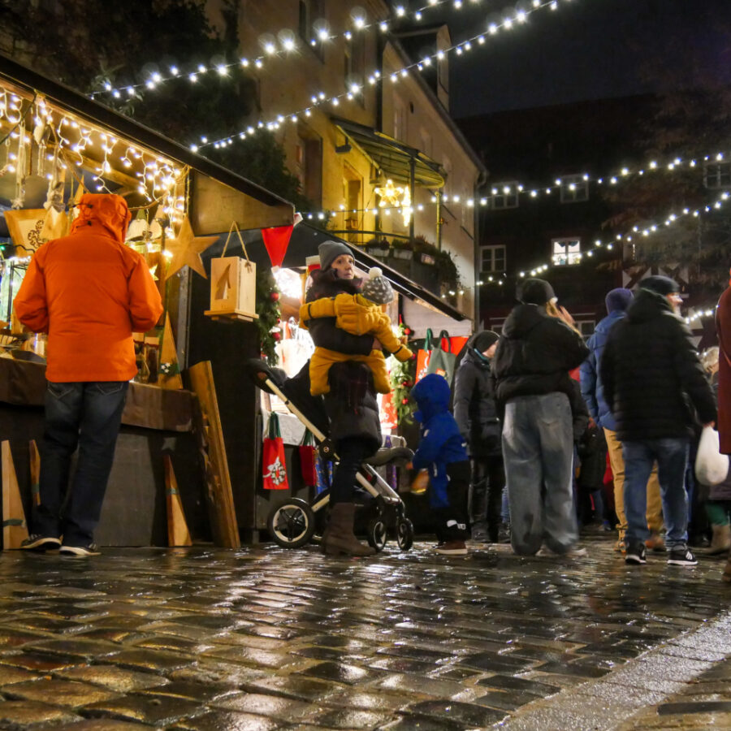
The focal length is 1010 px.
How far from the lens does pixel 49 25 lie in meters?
11.2

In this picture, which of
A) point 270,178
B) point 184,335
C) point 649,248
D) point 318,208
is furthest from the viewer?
point 649,248

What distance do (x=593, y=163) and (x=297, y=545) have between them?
40.9 meters

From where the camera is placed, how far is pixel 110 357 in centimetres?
616

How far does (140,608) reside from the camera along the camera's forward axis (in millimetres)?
3705

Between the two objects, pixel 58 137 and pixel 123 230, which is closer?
pixel 123 230

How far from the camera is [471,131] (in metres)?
48.8

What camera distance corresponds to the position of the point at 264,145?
15156 millimetres

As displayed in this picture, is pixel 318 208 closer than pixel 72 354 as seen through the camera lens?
No

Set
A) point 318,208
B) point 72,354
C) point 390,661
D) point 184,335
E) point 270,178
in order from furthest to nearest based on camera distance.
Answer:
point 318,208, point 270,178, point 184,335, point 72,354, point 390,661

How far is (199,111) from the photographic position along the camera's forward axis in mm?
13422

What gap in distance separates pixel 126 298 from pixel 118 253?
30 cm

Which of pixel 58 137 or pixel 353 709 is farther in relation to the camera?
pixel 58 137

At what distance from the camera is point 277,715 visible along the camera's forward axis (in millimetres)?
2248

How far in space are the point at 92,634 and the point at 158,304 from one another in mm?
3527

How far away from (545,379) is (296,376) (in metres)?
1.97

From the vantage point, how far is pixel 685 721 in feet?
7.68

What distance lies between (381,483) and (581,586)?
9.16 ft

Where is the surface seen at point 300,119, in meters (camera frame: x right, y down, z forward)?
(-1.27, -4.78, 19.62)

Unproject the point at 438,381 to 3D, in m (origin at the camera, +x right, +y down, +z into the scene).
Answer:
(0.60, 0.13, 8.30)

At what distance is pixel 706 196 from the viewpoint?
32344mm

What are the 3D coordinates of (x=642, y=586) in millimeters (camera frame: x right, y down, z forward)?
(1538, 1227, 5590)

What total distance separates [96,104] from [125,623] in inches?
183
